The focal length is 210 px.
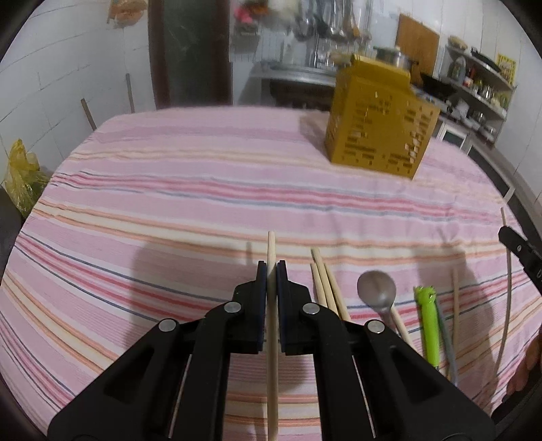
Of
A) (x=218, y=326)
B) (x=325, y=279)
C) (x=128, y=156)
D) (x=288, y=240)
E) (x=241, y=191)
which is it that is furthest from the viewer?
(x=128, y=156)

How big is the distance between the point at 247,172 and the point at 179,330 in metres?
0.215

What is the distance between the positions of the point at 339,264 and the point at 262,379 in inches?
4.53

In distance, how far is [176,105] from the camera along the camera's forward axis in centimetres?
141.7

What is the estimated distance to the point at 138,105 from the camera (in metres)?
1.333

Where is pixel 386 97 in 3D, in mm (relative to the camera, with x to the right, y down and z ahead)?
(147, -151, 206)

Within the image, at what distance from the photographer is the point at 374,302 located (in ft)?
0.490

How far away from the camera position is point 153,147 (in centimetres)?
28.5

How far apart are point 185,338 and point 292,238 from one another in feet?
0.471

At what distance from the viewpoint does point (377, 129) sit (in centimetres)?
24.1

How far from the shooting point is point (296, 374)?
0.369 ft

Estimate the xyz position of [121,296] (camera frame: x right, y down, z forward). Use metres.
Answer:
(-0.127, 0.068, 0.135)

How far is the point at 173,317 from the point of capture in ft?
0.437

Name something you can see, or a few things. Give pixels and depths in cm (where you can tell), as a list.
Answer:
- green-handled utensil (429, 322): 12.6 cm
- yellow perforated utensil holder (379, 119): 22.9 cm
- metal spoon (377, 288): 15.7 cm
- yellow bag (20, 176)
- wooden chopstick (272, 248): 13.5 cm

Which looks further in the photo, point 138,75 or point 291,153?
point 138,75

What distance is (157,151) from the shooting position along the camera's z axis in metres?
0.278

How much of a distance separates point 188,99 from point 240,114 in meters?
1.386

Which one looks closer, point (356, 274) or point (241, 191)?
point (356, 274)
